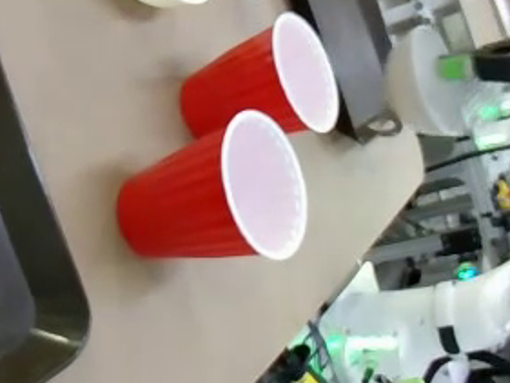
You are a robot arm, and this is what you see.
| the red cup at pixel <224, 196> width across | 83 millimeters |
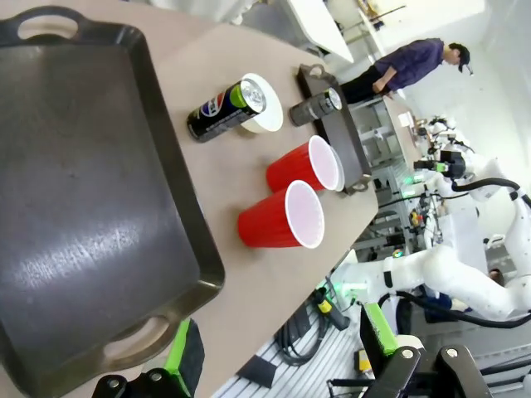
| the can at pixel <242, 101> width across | 50 millimeters |
